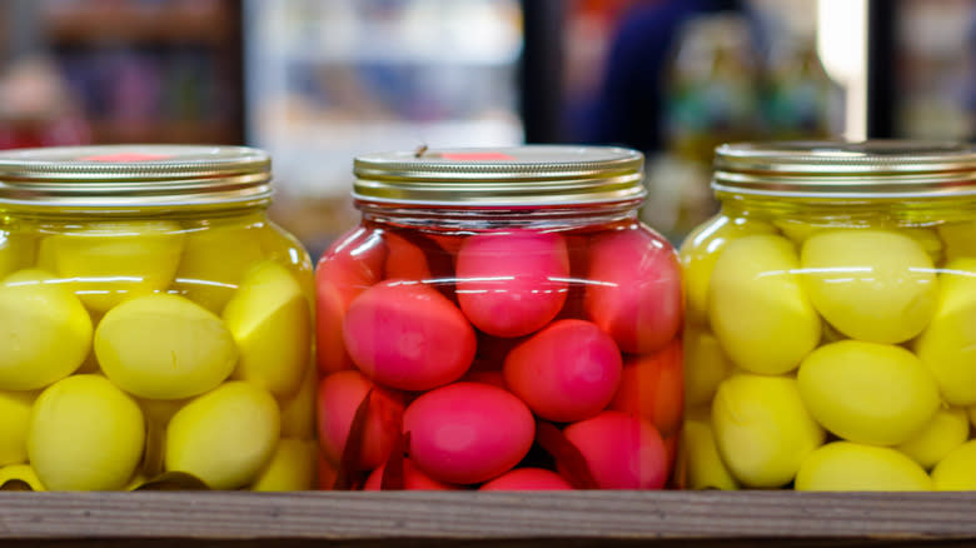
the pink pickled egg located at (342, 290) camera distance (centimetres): 60
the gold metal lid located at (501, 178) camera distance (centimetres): 58
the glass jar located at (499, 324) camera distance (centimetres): 57
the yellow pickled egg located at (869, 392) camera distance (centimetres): 57
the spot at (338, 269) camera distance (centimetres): 60
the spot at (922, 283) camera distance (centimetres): 57
